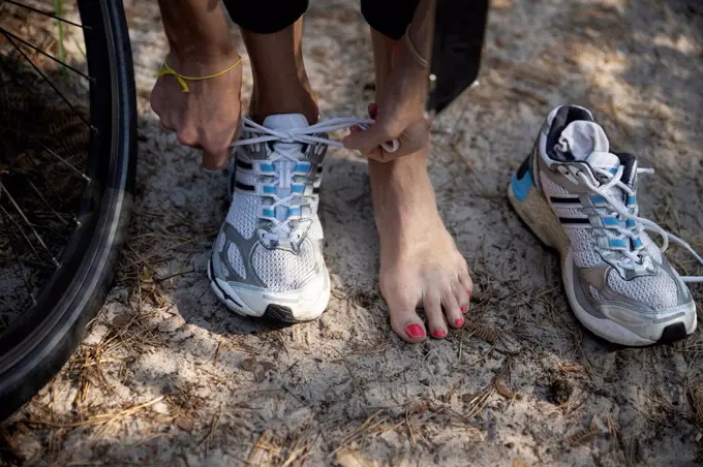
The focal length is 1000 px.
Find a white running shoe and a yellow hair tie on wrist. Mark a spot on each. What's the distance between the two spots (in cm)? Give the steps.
White running shoe: pixel (601, 232), depth ≈ 87.2 cm
Yellow hair tie on wrist: pixel (185, 79), depth ≈ 79.6 cm
Offset across the image ≈ 37.0 cm
Depth offset = 87.2 - 79.6 = 7.6 cm
Total distance = sqrt(offset across the image^2 + depth offset^2) = sqrt(37.0^2 + 7.6^2) = 37.8 cm
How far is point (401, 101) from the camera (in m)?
0.79
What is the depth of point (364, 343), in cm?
84.7
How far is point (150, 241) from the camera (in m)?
0.89
